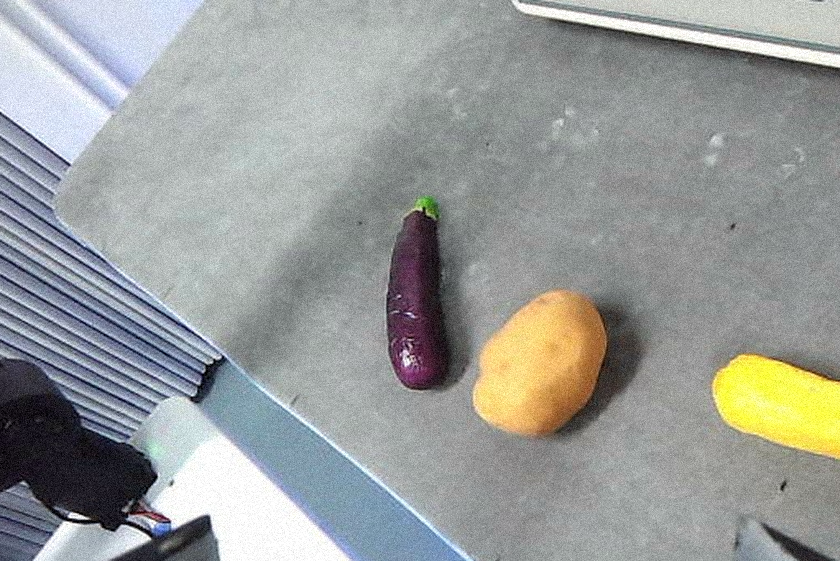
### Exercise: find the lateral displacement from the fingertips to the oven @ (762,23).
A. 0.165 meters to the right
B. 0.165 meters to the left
A

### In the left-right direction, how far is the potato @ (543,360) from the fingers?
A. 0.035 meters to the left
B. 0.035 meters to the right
B

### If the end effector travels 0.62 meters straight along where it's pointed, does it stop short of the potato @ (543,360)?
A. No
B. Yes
A

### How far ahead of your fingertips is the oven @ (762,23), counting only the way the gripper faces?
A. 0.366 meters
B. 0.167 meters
A

